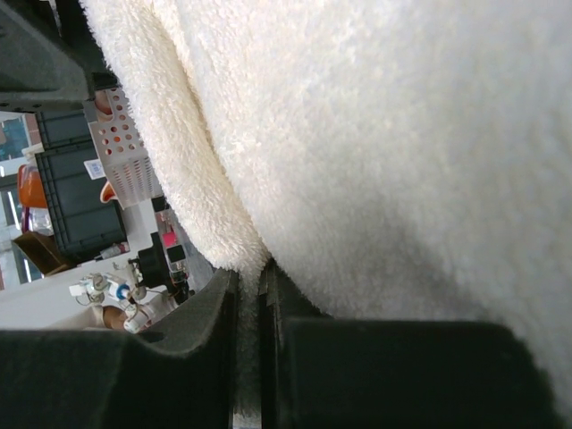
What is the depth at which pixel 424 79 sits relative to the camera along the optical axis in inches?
2.63

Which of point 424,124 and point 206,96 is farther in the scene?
point 206,96

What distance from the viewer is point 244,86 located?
0.111 m

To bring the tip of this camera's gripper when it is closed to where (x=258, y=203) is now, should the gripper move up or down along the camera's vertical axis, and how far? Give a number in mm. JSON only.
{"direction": "up", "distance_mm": 22}

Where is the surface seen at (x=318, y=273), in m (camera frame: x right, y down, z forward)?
(0.009, 0.016, 0.104)

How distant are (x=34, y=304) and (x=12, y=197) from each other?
705 millimetres

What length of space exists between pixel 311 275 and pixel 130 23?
3.77 inches

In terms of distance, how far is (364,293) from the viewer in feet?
0.302

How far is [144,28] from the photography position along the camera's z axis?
0.123 meters

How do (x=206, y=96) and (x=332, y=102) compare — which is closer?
(x=332, y=102)

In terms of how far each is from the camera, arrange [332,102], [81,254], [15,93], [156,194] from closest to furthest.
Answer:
[332,102], [15,93], [156,194], [81,254]

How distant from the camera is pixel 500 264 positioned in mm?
61

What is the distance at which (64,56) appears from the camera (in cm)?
13.3

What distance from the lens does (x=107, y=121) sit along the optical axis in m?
0.534

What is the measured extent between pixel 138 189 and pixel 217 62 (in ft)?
2.050

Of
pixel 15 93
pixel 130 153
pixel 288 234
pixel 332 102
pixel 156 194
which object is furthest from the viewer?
pixel 156 194

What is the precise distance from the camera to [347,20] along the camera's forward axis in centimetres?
7.6

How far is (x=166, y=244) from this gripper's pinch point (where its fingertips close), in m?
0.750

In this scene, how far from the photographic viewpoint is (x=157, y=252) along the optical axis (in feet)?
3.342

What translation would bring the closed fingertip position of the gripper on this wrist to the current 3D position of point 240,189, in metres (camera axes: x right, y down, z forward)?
(-0.003, -0.027, -0.023)

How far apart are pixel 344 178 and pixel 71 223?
240.3cm

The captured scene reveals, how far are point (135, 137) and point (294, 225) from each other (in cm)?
49.6

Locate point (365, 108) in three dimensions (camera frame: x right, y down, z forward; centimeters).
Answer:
(1.6, -2.2, 8.0)

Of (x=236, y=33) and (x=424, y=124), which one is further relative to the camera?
(x=236, y=33)

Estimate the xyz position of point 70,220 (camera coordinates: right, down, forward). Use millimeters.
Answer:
(-1224, 33, 2155)

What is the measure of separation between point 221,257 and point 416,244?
0.231 ft

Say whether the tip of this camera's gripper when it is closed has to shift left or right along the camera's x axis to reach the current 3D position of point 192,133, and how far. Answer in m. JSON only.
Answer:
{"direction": "left", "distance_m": 0.020}
